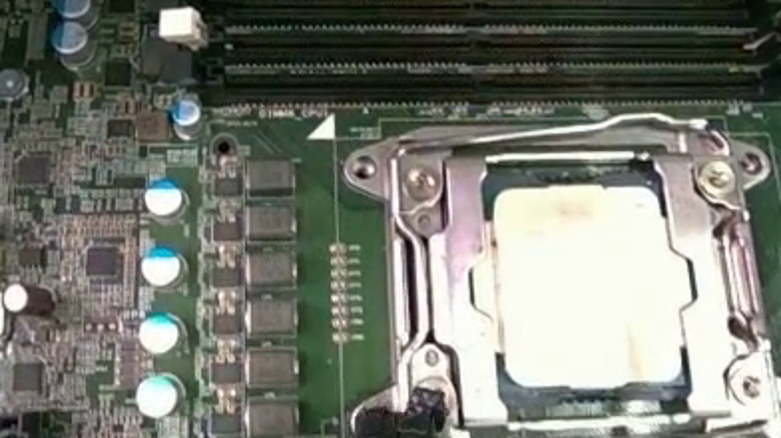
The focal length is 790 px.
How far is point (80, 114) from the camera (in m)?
0.19
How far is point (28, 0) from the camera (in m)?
0.19
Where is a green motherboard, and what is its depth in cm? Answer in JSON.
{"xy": [68, 168], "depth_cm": 18.2}
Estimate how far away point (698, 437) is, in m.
0.17
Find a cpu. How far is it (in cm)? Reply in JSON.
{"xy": [586, 271], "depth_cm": 17.5}
